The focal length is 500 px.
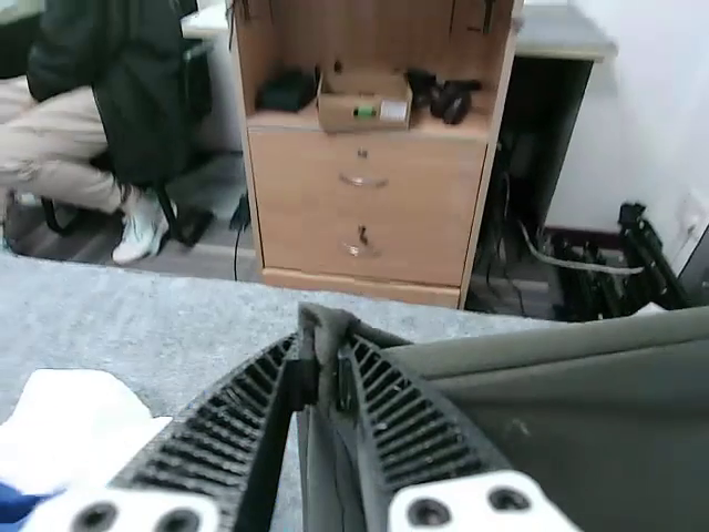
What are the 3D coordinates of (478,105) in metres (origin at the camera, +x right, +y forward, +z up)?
(0.310, 1.152, 0.349)

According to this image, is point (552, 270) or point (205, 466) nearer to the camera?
point (205, 466)

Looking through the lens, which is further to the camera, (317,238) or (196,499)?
(317,238)

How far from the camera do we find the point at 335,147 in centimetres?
113.1

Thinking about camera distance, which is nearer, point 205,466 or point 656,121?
point 205,466

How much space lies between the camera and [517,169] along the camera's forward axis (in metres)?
1.56

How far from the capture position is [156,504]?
0.07 metres

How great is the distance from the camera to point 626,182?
1.46m

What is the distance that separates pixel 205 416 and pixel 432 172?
107.7 centimetres

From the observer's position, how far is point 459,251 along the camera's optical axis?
1.23 meters

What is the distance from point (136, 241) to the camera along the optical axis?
5.080ft

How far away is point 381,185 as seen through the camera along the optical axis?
1.17 m

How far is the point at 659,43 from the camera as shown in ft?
4.12

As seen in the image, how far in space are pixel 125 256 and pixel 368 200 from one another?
0.80 metres

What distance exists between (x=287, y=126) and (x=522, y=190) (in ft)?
2.78

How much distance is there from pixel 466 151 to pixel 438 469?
1.06 meters

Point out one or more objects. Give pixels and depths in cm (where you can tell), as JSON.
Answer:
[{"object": "white shirt", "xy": [68, 426]}, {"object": "wooden cabinet", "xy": [366, 188], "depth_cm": 118.0}, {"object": "olive shirt", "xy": [553, 400]}]

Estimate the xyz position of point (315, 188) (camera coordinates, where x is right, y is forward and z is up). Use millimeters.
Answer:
(-65, 1206, 169)
